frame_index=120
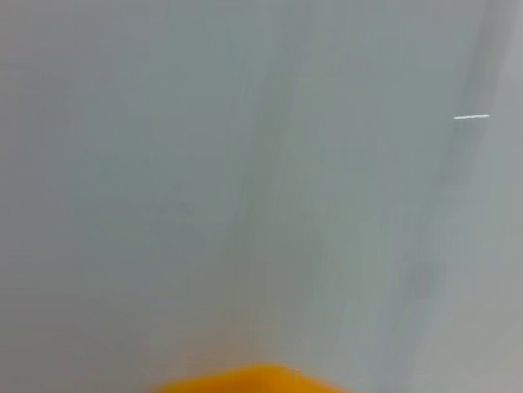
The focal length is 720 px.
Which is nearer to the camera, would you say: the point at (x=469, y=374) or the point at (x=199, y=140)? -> The point at (x=199, y=140)
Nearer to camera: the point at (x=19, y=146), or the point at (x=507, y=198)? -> The point at (x=19, y=146)
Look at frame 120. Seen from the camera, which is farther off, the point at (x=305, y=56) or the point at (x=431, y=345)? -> The point at (x=431, y=345)
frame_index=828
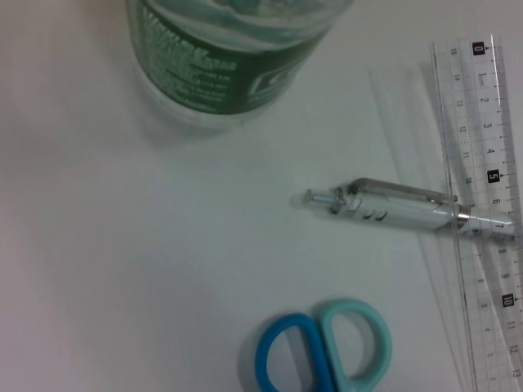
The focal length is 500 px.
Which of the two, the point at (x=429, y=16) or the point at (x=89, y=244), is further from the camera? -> The point at (x=429, y=16)
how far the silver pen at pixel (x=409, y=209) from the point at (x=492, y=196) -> Around 3.7 centimetres
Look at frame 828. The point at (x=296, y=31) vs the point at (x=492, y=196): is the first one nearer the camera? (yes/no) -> Yes
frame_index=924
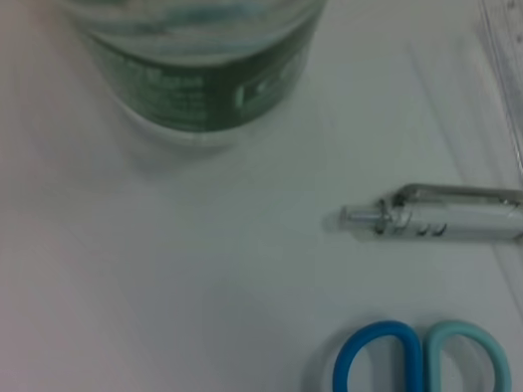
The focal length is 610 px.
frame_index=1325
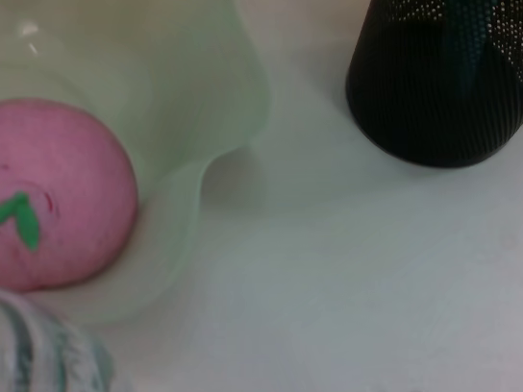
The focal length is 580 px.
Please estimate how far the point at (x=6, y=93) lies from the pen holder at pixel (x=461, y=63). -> Around 18.4 centimetres
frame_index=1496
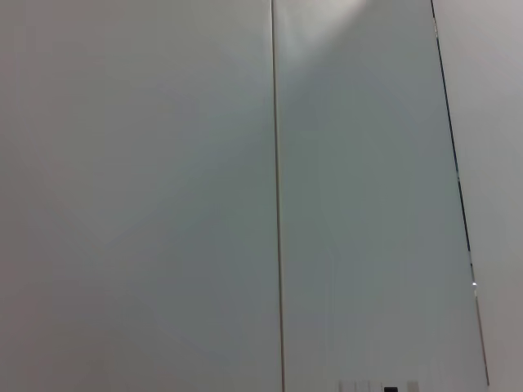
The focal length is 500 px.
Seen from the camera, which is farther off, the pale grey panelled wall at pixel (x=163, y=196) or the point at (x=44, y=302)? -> The pale grey panelled wall at pixel (x=163, y=196)
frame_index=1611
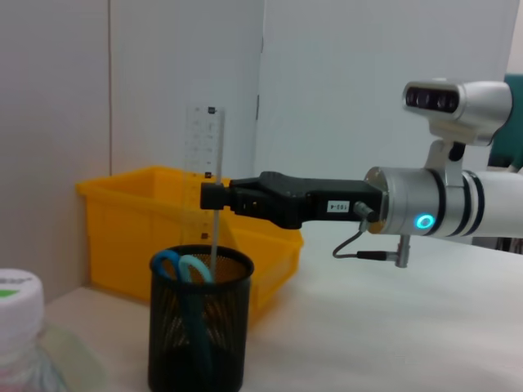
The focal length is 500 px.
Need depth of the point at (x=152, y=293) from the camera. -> Around 38.3 centimetres
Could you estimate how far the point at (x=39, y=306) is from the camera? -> Around 17.8 centimetres
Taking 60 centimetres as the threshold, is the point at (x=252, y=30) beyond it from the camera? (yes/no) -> Yes
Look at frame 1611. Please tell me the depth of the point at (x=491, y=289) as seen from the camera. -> Around 63.6 centimetres
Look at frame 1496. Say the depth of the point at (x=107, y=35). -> Around 47.4 centimetres
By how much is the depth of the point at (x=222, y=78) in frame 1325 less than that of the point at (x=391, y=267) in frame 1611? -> 46.2 centimetres
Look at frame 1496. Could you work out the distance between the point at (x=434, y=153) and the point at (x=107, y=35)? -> Around 53.8 centimetres
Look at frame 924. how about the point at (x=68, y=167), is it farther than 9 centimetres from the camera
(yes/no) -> Yes
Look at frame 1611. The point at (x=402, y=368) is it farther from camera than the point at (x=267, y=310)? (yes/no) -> No
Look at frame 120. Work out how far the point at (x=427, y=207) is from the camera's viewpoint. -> Around 83.7 centimetres
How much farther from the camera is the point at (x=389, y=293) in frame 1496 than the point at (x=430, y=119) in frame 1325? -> 41.5 centimetres
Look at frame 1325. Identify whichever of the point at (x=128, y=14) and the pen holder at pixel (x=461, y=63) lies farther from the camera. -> The point at (x=128, y=14)
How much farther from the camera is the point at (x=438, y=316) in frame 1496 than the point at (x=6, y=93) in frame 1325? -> 44.6 centimetres
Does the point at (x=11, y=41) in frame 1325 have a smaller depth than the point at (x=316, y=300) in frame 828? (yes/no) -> No
